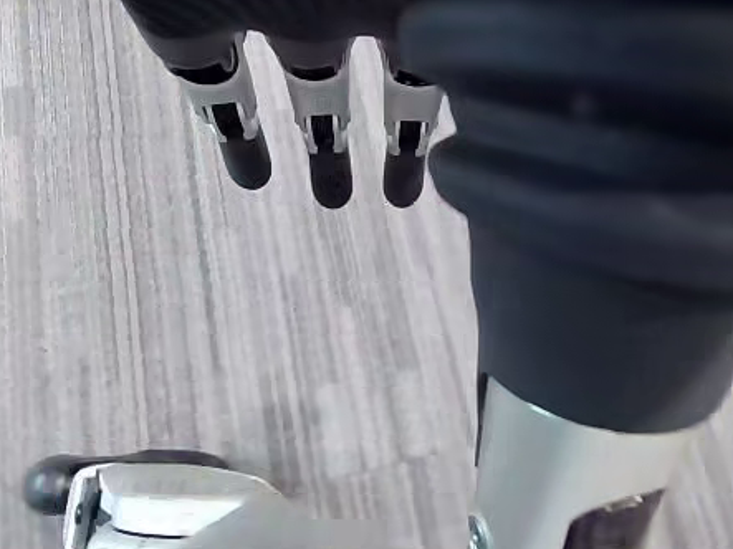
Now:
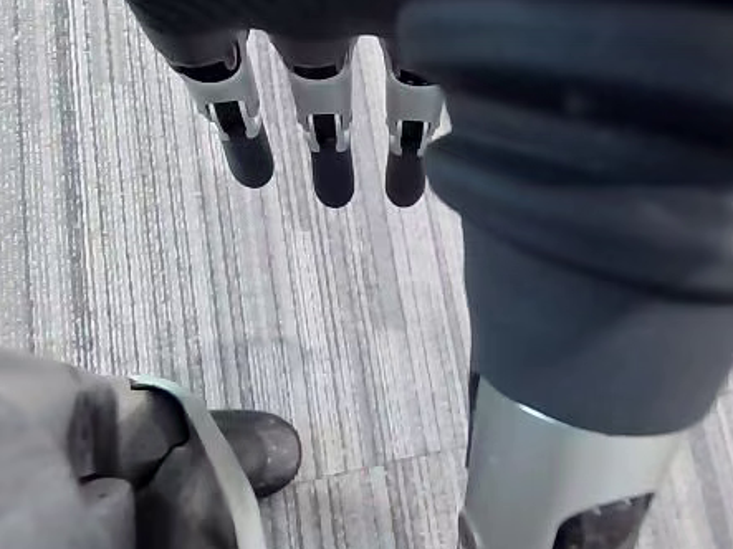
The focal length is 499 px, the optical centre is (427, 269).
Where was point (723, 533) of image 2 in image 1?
[673, 510]
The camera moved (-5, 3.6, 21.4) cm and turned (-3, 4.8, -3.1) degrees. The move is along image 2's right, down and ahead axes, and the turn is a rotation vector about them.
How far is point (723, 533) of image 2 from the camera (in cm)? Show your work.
Match in image 1: (673, 510)
Lens distortion: small
With the camera's turn undone = (673, 510) rotated by (3, -4.8, 3.1) degrees = (606, 482)
Shift in x = 606 - 723 = -117 px
Pixels from centre = 606 - 427 = 179 px
Depth = (focal length * move right - pixels from centre * move ahead) / shift = (499 * (-5) - 179 * 21.4) / (-117) = (-2495 - 3830.6) / (-117) = -6325.6 / (-117) = 54.1 cm
